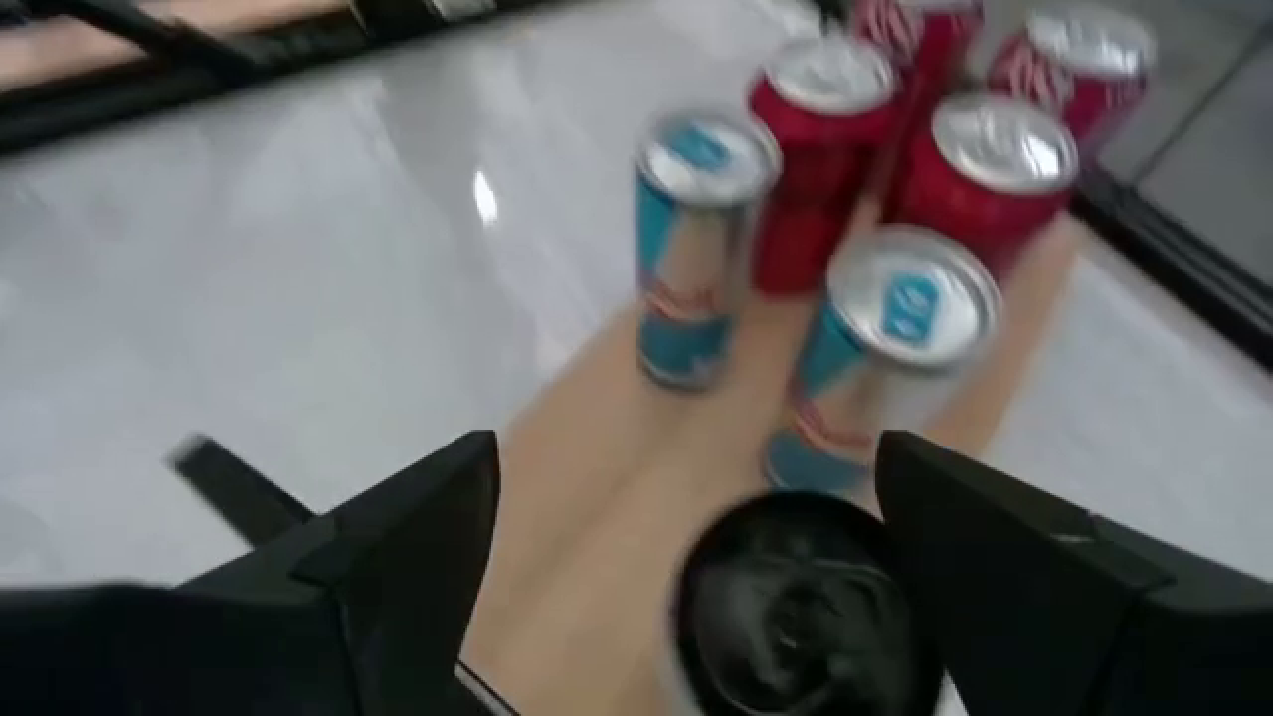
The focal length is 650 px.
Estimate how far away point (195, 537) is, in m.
0.342
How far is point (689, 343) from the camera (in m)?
0.299
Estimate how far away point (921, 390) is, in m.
0.208
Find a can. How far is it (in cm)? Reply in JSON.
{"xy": [1077, 60], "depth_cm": 28.1}
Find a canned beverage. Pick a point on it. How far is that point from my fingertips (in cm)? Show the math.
Where the fingertips would meet: at (695, 468), depth ≈ 10.9 cm
Canned beverage: at (908, 317), depth ≈ 19.5 cm
Ahead = object depth − fingertip depth = 19.5 − 10.9 = 8.6 cm
Right of the fingertips ≈ 7.2 cm
Down from the fingertips ≈ -3.1 cm
Distance = √(ahead² + right² + down²) = √(8.6² + 7.2² + (-3.1)²) = 11.6 cm
